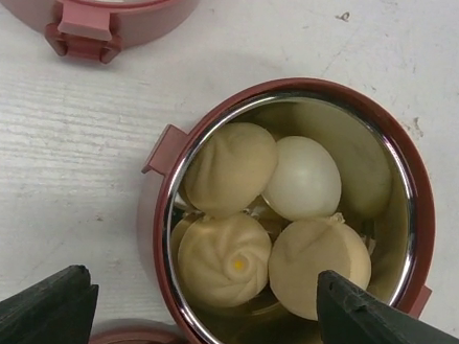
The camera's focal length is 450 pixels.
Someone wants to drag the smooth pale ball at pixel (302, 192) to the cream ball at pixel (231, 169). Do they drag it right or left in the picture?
Left
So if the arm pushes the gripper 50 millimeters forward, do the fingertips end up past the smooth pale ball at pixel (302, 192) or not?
No
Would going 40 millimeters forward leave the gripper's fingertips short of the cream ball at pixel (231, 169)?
Yes
